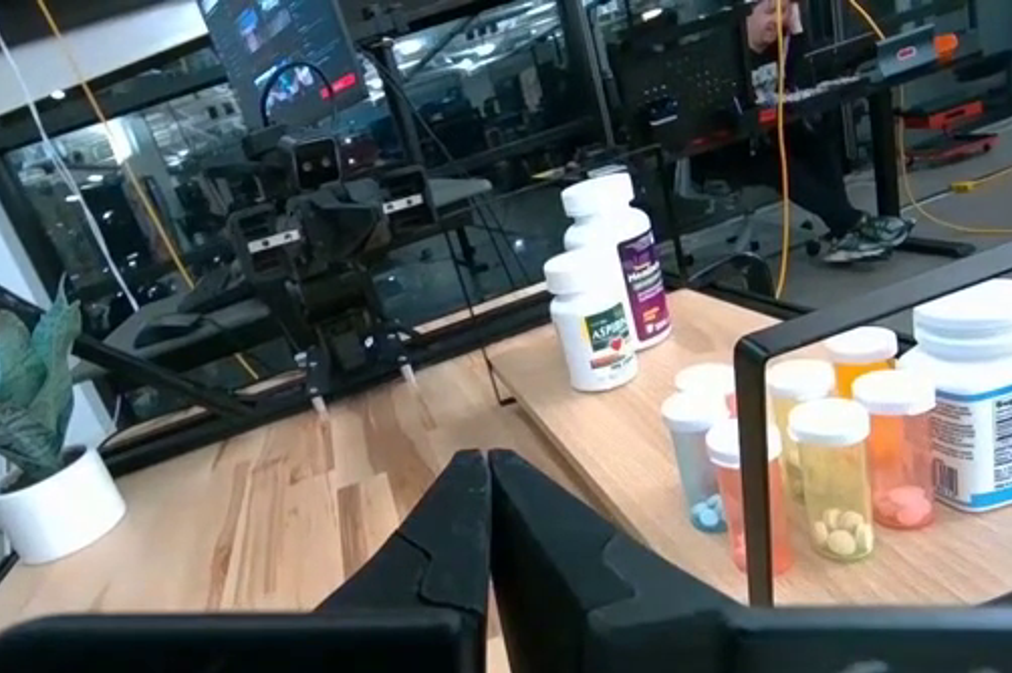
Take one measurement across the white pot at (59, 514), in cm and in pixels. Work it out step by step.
Real size: about 7.0 cm
Edges: (45, 481), (79, 549)
Size in the image = sqrt((79 - 45)^2 + (549 - 481)^2) = 76 px
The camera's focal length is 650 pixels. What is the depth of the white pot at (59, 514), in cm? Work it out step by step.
Distance = focal length * real size / size in the image = 650 * 7.0 / 76 = 59.9 cm
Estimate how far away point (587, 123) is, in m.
3.637
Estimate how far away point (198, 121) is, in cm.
332.7
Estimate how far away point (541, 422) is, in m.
0.452
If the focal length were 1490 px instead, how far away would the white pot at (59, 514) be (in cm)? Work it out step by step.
Distance = focal length * real size / size in the image = 1490 * 7.0 / 76 = 137.2 cm
